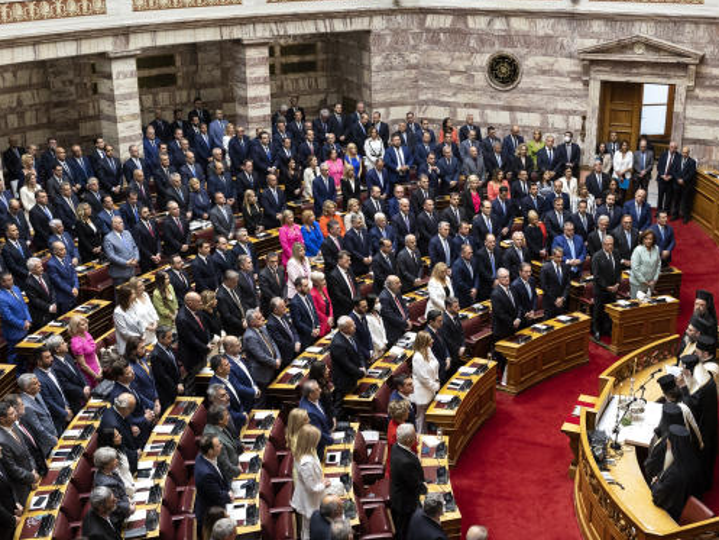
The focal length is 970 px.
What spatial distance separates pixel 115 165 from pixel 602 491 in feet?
39.0

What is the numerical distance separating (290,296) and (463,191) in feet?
16.9

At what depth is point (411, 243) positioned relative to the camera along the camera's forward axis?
1419 cm

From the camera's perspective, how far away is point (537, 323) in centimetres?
1359

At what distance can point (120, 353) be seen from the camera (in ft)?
38.6

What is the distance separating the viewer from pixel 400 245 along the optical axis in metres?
15.3

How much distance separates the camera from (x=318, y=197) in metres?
17.4

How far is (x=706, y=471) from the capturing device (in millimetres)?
9692

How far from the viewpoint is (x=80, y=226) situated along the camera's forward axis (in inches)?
594

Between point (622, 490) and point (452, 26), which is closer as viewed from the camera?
point (622, 490)

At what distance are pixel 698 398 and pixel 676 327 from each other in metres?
4.97

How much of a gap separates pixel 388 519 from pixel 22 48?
1254 cm

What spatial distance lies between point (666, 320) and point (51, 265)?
8724mm

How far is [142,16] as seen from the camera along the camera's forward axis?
1962cm

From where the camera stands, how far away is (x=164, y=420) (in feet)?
33.8

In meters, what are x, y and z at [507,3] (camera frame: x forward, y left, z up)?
(21.91, -3.33, 5.99)

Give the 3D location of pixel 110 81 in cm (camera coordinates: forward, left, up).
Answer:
(1927, 489, 369)

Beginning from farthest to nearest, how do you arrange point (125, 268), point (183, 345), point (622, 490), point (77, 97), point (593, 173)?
point (77, 97)
point (593, 173)
point (125, 268)
point (183, 345)
point (622, 490)

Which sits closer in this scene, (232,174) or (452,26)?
(232,174)

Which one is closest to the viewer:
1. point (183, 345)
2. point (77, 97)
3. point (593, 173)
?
point (183, 345)

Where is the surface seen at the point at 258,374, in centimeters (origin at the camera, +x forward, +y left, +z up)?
(1144, 120, -123)

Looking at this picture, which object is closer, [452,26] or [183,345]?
[183,345]

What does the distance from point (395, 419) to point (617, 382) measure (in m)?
4.12
